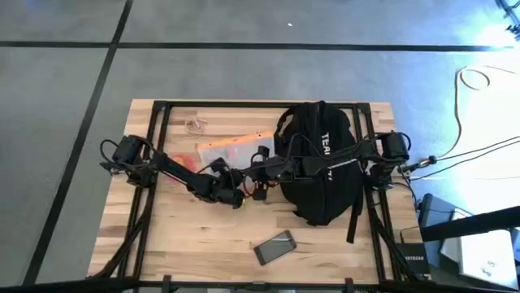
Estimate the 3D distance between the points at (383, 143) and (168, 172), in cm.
60.3
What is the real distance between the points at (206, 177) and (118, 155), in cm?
26.2
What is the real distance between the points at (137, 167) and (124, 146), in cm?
6.3
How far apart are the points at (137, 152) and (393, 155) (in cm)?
68.6
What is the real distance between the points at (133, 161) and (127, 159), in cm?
2.1
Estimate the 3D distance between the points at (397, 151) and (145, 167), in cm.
67.4
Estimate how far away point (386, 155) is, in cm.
70.4
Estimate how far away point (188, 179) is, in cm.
77.3
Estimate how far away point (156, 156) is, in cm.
69.9
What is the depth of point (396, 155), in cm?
67.9
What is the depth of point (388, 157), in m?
0.694
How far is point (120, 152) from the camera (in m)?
0.675
